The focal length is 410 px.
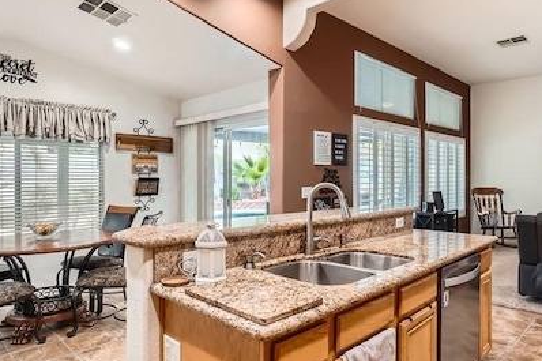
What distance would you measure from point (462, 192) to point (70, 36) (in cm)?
645

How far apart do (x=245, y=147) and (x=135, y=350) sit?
163 inches

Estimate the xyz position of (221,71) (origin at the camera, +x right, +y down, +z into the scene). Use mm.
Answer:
(-547, -1227, 4588)

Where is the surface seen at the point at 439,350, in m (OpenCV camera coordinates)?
(0.86, 0.86, 2.02)

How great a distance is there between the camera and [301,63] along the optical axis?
4003mm

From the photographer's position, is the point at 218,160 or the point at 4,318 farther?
the point at 218,160

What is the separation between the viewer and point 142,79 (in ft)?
17.5

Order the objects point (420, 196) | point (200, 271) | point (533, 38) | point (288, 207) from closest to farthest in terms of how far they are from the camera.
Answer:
point (200, 271) < point (288, 207) < point (533, 38) < point (420, 196)

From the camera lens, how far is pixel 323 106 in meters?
4.24

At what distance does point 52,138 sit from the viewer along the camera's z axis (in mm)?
4887

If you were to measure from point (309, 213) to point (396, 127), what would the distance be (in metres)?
3.72

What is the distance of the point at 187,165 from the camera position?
5.95 metres

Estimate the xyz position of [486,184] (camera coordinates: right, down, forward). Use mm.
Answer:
(4006, 71, 7261)

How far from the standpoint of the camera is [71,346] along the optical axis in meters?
3.31

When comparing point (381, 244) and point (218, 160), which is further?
point (218, 160)

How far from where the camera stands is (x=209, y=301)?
1.37 meters

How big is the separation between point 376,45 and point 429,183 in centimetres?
239

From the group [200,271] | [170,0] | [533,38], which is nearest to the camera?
[200,271]

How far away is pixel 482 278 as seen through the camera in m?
2.49

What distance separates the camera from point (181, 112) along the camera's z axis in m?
6.05

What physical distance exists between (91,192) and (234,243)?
4005mm

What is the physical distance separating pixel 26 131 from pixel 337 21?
3667 millimetres

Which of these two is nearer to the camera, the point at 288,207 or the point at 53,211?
the point at 288,207
